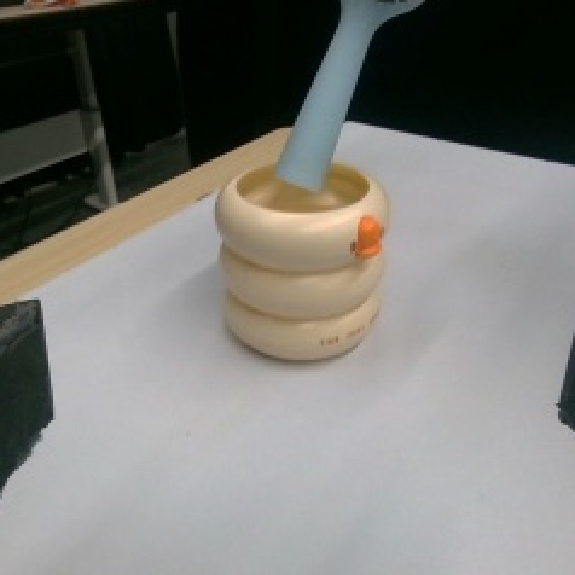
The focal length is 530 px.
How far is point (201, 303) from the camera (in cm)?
38.4
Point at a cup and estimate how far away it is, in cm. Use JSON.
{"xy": [303, 247], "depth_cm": 27.7}
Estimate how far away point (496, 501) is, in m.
0.248
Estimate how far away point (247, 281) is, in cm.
30.0
